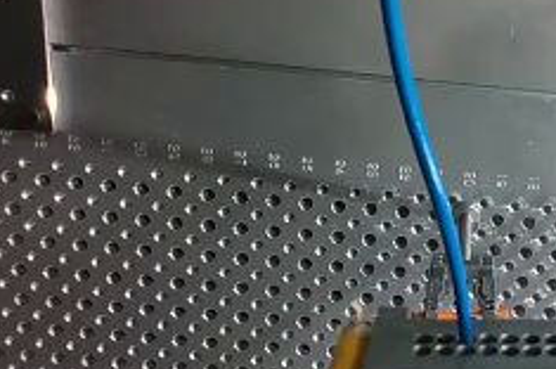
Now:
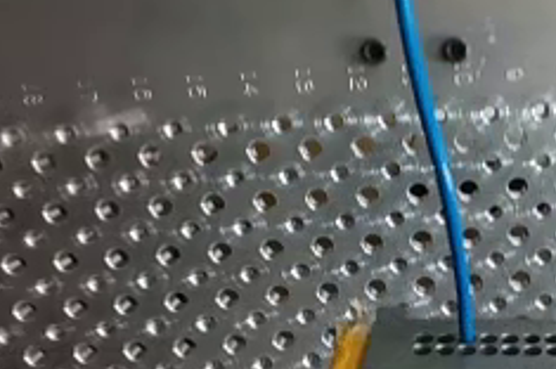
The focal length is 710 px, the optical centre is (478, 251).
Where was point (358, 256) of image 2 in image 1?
out of view
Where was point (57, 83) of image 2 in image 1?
[551, 181]
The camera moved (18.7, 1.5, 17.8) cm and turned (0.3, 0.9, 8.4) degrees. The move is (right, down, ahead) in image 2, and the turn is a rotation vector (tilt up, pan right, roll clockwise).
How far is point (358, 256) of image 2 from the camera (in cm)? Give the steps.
In image 1: out of view, so can't triangulate
Depth ≈ 29.0 cm
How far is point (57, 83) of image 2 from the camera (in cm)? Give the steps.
In image 1: (551, 181)
Lens distortion: small
Corrected for the turn = (551, 181) rotated by (-0.3, -0.9, -8.4) degrees = (529, 176)
Disparity in x = 529 − 57 = 472 px
Pixels from centre = 529 − 478 = 51 px
Depth = (focal length × move right − pixels from centre × move ahead) / disparity = (710 × 18.7 − 51 × 17.8) / 472 = (13277 − 907.8) / 472 = 12369.2 / 472 = 26.2 cm
